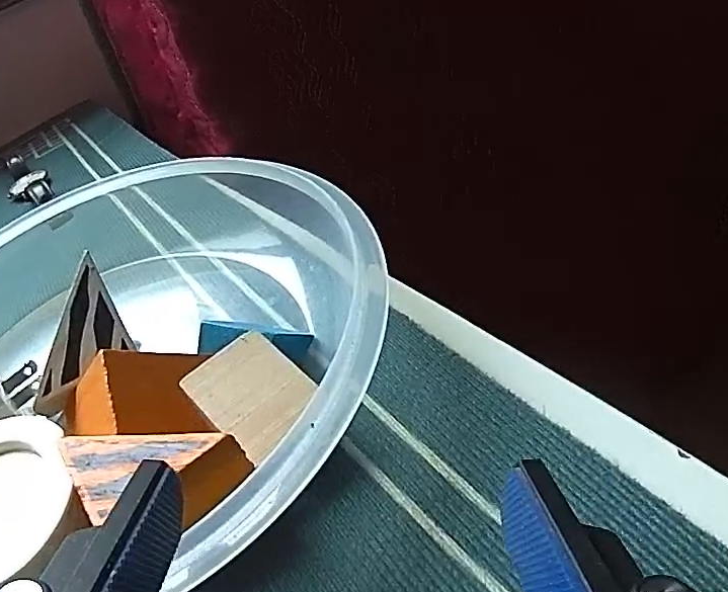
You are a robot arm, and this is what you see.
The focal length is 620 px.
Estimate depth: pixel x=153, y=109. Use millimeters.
452 mm
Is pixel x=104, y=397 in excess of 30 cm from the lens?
nope
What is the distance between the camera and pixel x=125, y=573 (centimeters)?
8.2 cm
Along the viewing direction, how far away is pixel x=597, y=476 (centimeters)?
15.8 cm
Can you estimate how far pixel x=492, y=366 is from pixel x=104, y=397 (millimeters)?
122 mm
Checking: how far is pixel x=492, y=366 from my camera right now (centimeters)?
19.8 cm
